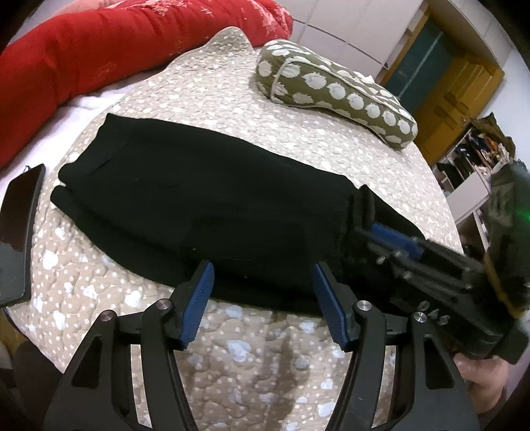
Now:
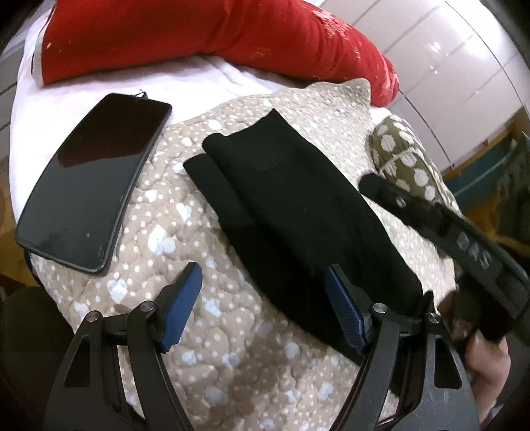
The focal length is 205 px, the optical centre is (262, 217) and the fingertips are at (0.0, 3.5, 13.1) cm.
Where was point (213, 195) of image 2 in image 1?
[67, 210]
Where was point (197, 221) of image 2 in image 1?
[68, 234]
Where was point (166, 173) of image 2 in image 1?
[47, 213]
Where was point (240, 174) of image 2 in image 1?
[76, 184]
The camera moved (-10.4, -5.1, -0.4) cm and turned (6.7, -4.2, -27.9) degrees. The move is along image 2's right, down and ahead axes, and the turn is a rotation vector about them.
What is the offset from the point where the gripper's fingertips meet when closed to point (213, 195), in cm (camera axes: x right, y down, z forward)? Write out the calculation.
Match in image 1: (67, 210)
Lens distortion: too large to triangulate
Depth by eye ≈ 13.2 cm
Right of the camera = (x − centre x) × depth ÷ focal length = (213 − 262) × 13.2 ÷ 205 = -3.2 cm
Down from the camera = (y − centre y) × depth ÷ focal length = (195 − 217) × 13.2 ÷ 205 = -1.4 cm
Offset = (right, down, depth) − fingertips = (-3.2, -1.4, 13.2) − (0.0, 3.5, 13.1) = (-3.2, -4.9, 0.1) cm
If I closed now, would that point be between the fingertips? no
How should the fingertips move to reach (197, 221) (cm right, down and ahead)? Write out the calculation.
Match in image 1: (68, 234)
Lens distortion: too large to triangulate
Depth by eye ≈ 13.1 cm
Right of the camera ≈ -4.3 cm
Down from the camera ≈ 0.3 cm
Offset = (right, down, depth) − fingertips = (-4.3, 0.3, 13.1) − (0.0, 3.5, 13.1) = (-4.3, -3.2, 0.0) cm
If I closed now, would that point be between the fingertips? no
